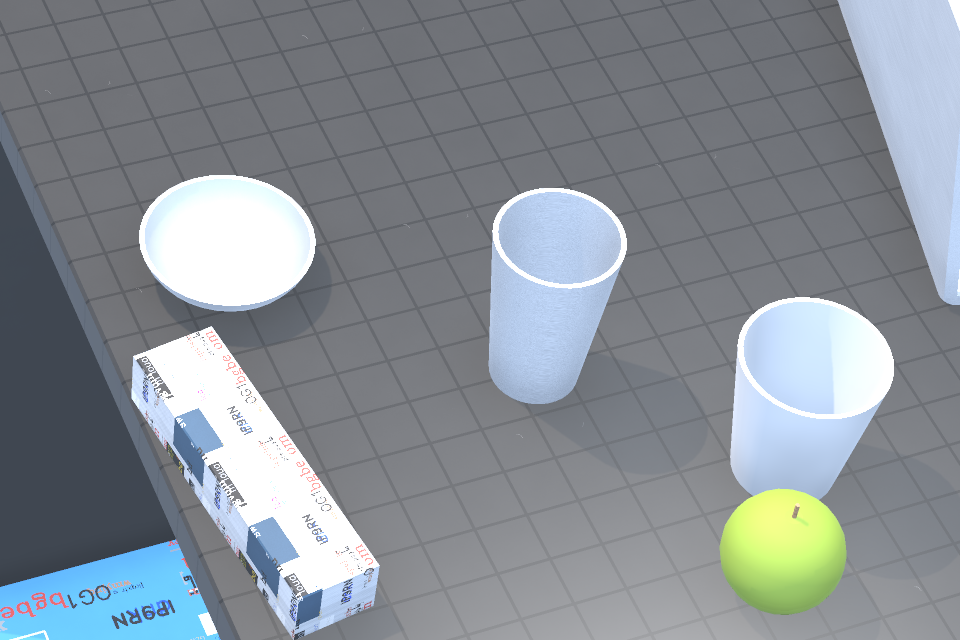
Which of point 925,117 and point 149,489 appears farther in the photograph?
point 149,489

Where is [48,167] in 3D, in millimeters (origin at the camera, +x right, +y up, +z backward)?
(-253, 90, -1783)

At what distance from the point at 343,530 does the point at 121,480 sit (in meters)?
1.082

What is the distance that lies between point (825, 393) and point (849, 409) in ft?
0.064

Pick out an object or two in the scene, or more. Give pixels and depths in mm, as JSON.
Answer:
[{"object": "bowl", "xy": [227, 242], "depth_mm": 1755}]

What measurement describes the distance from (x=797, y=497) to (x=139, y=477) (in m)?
1.140

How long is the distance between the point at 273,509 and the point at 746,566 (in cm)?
25.0

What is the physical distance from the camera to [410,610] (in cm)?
160.6

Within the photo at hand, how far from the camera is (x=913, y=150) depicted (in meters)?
1.801

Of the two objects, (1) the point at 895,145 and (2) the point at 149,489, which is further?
(2) the point at 149,489

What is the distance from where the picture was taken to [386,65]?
187.1 centimetres

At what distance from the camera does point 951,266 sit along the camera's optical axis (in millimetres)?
1763

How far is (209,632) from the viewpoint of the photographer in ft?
8.797

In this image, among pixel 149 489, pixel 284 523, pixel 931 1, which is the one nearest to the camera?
pixel 284 523

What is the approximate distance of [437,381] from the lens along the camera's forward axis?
67.34 inches

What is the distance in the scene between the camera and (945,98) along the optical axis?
1694mm

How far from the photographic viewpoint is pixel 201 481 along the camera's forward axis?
162.3cm

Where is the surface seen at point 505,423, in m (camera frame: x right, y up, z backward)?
(0.014, -0.058, -1.696)
